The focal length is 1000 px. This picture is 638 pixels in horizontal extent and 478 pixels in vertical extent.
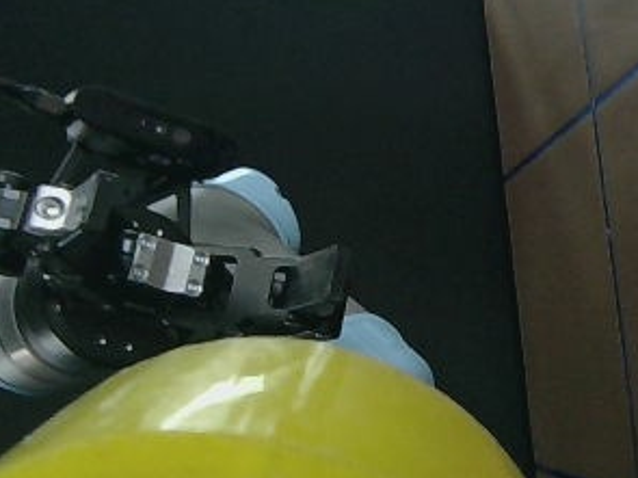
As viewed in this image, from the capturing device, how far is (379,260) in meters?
1.40

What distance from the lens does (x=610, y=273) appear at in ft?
3.25

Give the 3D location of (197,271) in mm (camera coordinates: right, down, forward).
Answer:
(-57, 15, 495)

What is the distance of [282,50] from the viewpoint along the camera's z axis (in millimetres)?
1432

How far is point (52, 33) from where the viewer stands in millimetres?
1417

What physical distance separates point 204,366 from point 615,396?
36.37 inches

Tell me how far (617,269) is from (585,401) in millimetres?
205

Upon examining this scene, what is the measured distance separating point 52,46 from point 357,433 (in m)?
1.36

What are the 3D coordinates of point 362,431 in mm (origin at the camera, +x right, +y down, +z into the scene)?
(6, 25, 135)

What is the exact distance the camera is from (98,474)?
125 millimetres

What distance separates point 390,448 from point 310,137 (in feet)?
4.26

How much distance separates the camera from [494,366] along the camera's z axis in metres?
1.39

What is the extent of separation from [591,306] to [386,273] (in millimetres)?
391

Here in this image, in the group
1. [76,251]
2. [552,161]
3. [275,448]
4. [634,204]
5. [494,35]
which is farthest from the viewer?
[494,35]

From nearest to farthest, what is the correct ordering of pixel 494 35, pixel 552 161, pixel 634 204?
pixel 634 204
pixel 552 161
pixel 494 35

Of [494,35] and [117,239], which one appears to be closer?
[117,239]

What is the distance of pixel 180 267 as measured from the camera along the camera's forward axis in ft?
1.63

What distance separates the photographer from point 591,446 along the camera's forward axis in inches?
43.38

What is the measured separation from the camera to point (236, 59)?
4.681ft

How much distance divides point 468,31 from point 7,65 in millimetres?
642

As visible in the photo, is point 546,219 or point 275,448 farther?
point 546,219

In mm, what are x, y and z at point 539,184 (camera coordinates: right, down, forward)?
(275, -67, 1228)

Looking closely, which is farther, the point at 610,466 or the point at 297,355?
the point at 610,466
